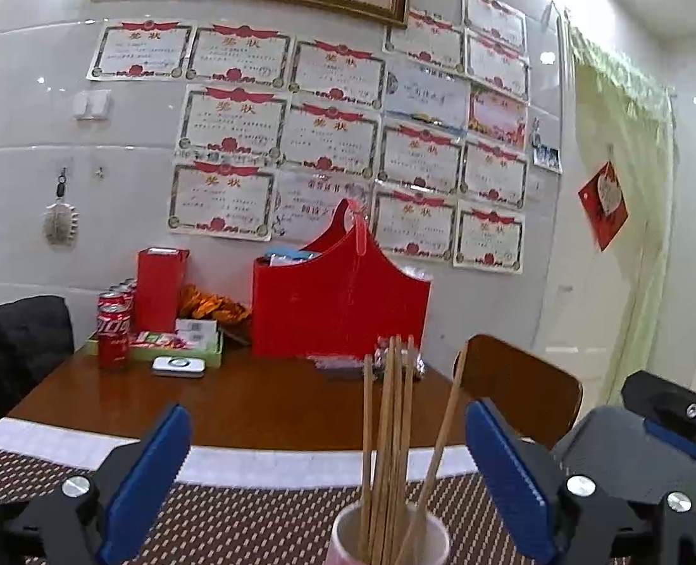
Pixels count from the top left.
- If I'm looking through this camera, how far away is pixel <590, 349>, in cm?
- 158.5 cm.
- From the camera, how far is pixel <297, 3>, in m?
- 0.908 m.
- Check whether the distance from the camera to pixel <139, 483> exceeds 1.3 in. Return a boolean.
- True
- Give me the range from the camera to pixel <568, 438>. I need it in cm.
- 59.8 cm.
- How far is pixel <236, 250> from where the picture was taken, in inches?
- 38.8 in.
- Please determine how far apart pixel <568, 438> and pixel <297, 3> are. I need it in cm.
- 126.1 cm.
